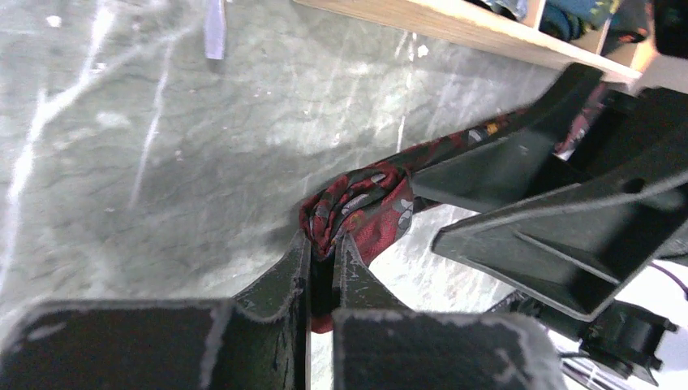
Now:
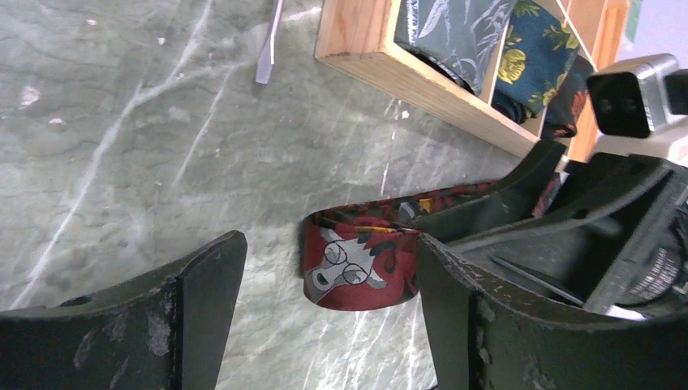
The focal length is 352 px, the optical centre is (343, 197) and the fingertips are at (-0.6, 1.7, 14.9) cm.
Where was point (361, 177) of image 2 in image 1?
[371, 141]
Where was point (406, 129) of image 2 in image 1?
[424, 70]
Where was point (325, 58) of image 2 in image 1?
[305, 0]
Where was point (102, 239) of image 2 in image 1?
[57, 287]
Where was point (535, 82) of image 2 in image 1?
out of view
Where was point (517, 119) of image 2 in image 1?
[571, 35]
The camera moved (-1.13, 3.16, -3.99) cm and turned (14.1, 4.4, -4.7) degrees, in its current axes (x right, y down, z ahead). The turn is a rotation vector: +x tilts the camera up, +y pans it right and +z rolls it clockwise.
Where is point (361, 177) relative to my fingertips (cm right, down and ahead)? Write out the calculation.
Match in image 1: (371, 141)
Lens distortion: small
Corrected for the turn = (371, 141) rotated by (-14.1, -4.4, 4.7) degrees = (345, 230)
Parallax in y = 230 - 177 = 53 px
Pixels from centre = 230 - 197 = 33 px
Depth = (focal length * move down - pixels from centre * move ahead) / parallax = (352 * 3.16 - 33 * (-3.99)) / 53 = (1112.32 - (-131.67)) / 53 = 1243.99 / 53 = 23.5 cm
Right of the camera = (x - centre x) * depth / focal length = (361 - 343) * 23.5 / 352 = 1.2 cm
Down from the camera = (y - centre y) * depth / focal length = (177 - 197) * 23.5 / 352 = -1.3 cm
From the fingertips = (right, down, depth) - fingertips = (1.2, -1.3, 23.5) - (-0.6, 1.7, 14.9) = (1.8, -3.0, 8.6) cm
If I closed now, would that point be between the fingertips? no
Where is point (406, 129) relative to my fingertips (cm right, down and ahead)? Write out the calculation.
Match in image 1: (424, 70)
Lens distortion: small
Corrected for the turn = (424, 70) rotated by (-14.1, -4.4, 4.7) degrees = (398, 168)
Parallax in y = 168 - 129 = 39 px
Pixels from centre = 168 - 197 = -29 px
Depth = (focal length * move down - pixels from centre * move ahead) / parallax = (352 * 3.16 - (-29) * (-3.99)) / 39 = (1112.32 - 115.71) / 39 = 996.61 / 39 = 25.6 cm
Right of the camera = (x - centre x) * depth / focal length = (406 - 343) * 25.6 / 352 = 4.6 cm
Down from the camera = (y - centre y) * depth / focal length = (129 - 197) * 25.6 / 352 = -4.9 cm
From the fingertips = (right, down, depth) - fingertips = (4.6, -4.9, 25.6) - (-0.6, 1.7, 14.9) = (5.2, -6.6, 10.7) cm
If I closed now, would that point be between the fingertips? no
